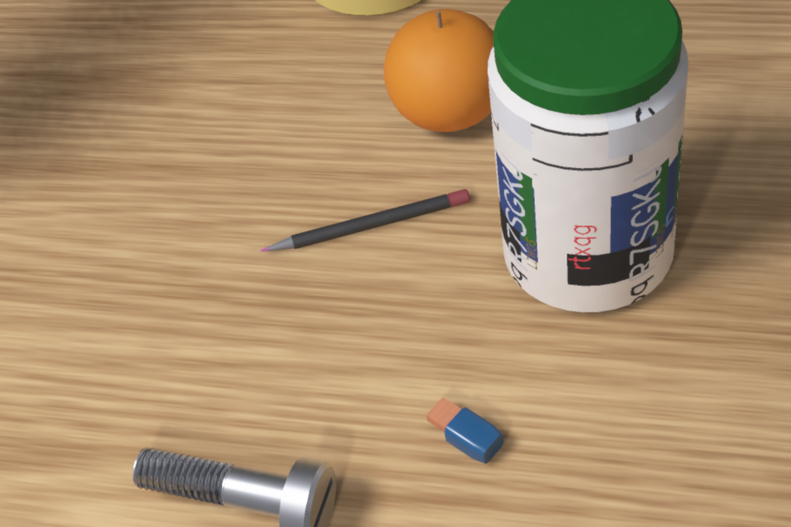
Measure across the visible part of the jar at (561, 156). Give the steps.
Actual size ≈ 8.5 cm
Opposite edges: (495, 156), (681, 156)
Size in the image = 681 − 495 = 186 px
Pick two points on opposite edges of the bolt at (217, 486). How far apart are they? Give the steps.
Actual size ≈ 9.5 cm
Opposite edges: (133, 481), (335, 494)
Size in the image = √((335 − 133)² + (494 − 481)²) = 202 px
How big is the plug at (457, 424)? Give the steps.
Actual size ≈ 3.7 cm
Opposite edges: (433, 408), (497, 451)
Size in the image = √((497 − 433)² + (451 − 408)²) = 77 px
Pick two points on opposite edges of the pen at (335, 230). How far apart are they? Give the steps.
Actual size ≈ 11.8 cm
Opposite edges: (260, 250), (469, 195)
Size in the image = √((469 − 260)² + (250 − 195)²) = 216 px
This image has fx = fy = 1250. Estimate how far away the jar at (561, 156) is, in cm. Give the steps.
Depth = focal length × actual size ÷ size in the image = 1250 × 8.5 ÷ 186 = 57.1 cm
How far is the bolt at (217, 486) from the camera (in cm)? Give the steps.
Depth = focal length × actual size ÷ size in the image = 1250 × 9.5 ÷ 202 = 58.8 cm
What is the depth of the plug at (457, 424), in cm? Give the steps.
Depth = focal length × actual size ÷ size in the image = 1250 × 3.7 ÷ 77 = 60.1 cm
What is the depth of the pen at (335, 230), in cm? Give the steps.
Depth = focal length × actual size ÷ size in the image = 1250 × 11.8 ÷ 216 = 68.3 cm
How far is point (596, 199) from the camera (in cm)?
56.5
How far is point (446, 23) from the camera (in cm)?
69.3
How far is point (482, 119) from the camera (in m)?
0.717
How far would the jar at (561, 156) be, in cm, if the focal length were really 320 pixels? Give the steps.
Depth = focal length × actual size ÷ size in the image = 320 × 8.5 ÷ 186 = 14.6 cm
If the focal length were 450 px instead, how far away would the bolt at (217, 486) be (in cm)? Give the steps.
Depth = focal length × actual size ÷ size in the image = 450 × 9.5 ÷ 202 = 21.2 cm
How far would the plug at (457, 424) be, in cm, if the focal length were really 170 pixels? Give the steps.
Depth = focal length × actual size ÷ size in the image = 170 × 3.7 ÷ 77 = 8.2 cm
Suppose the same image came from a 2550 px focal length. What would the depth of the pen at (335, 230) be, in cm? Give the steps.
Depth = focal length × actual size ÷ size in the image = 2550 × 11.8 ÷ 216 = 139.3 cm
